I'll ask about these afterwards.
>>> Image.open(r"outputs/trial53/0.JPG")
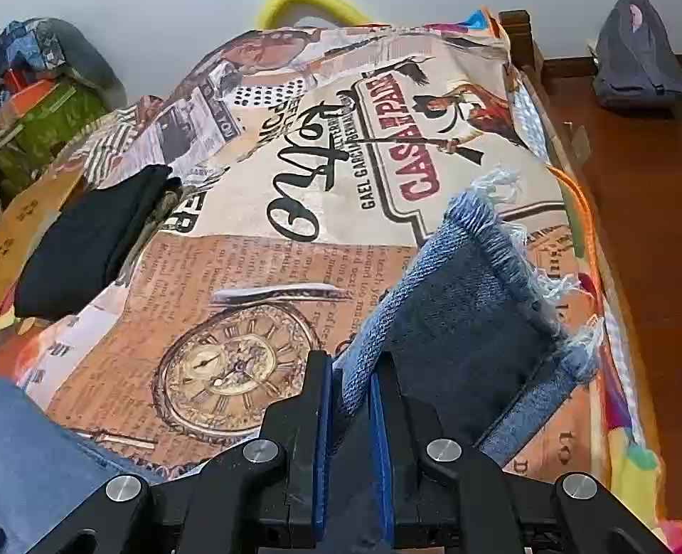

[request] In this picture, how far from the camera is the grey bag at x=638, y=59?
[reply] 41 inches
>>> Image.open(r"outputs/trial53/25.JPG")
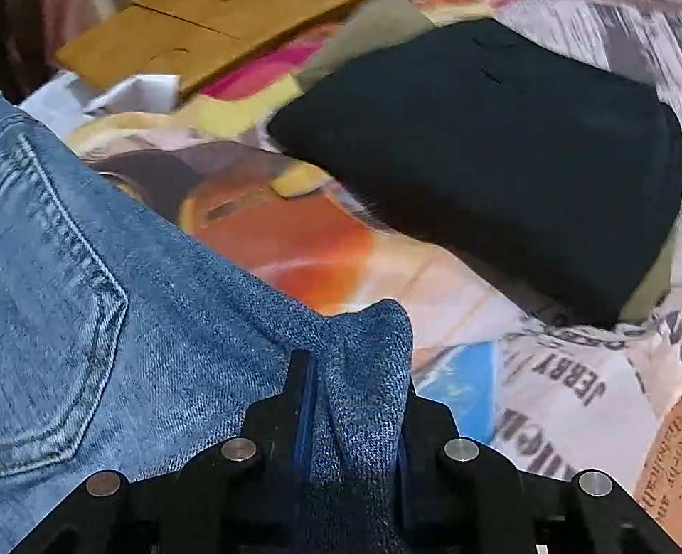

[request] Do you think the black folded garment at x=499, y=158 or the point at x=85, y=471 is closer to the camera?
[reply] the point at x=85, y=471
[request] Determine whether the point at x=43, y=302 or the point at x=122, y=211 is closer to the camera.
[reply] the point at x=43, y=302
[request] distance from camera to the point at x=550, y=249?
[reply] 8 inches
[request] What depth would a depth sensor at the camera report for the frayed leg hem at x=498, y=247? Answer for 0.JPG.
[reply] 4 inches
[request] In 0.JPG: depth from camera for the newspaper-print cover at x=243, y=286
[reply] 16 inches
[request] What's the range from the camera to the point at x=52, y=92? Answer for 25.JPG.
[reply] 24 inches
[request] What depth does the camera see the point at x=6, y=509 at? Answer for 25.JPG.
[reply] 4 inches
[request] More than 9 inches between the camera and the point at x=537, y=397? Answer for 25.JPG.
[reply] no
